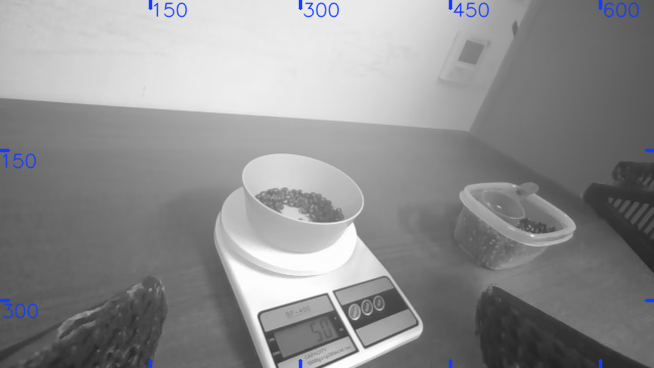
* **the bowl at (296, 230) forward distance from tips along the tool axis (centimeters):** 16
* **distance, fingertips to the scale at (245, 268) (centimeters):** 21
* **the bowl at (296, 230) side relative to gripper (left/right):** left
